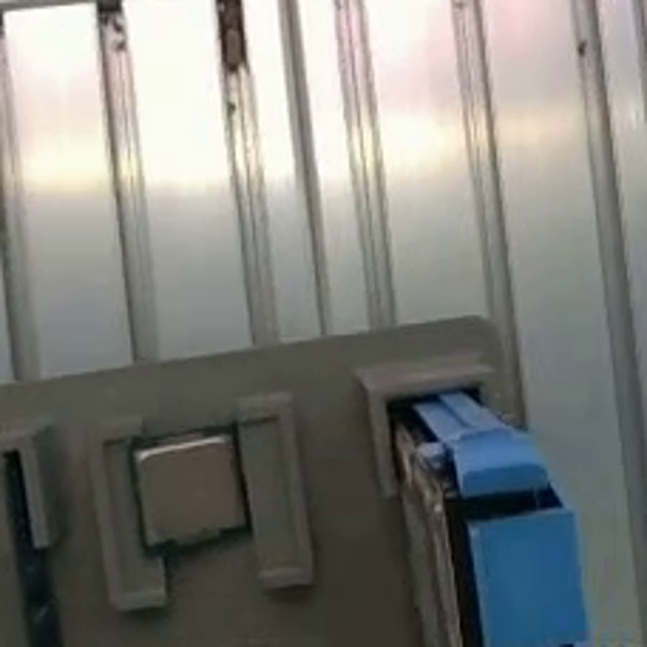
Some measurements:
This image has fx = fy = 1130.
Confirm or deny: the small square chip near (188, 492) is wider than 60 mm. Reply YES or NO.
NO.
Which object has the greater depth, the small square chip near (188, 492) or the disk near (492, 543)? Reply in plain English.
The small square chip, by depth.
